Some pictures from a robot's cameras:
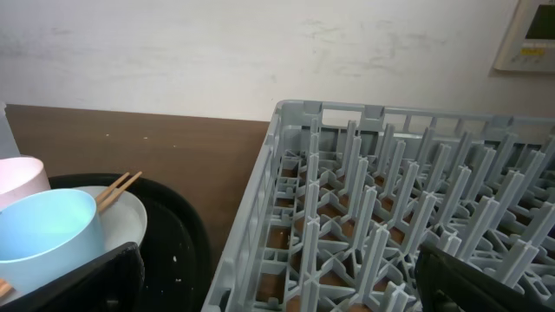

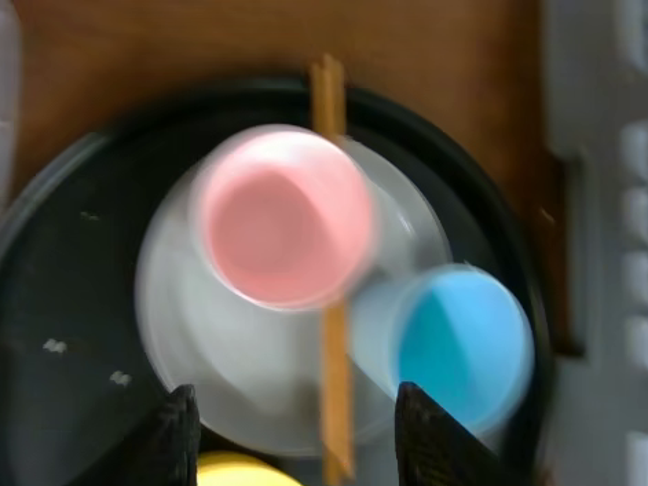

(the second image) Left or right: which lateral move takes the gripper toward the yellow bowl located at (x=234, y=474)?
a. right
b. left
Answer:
b.
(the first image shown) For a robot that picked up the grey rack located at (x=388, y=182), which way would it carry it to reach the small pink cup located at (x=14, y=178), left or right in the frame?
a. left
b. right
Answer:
a.
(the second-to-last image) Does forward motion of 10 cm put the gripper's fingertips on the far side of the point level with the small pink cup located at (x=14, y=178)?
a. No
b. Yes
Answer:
a.
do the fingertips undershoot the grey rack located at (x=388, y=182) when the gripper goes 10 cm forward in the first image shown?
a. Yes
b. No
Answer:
a.
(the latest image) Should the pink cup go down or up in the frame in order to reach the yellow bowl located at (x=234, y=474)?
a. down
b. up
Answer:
a.
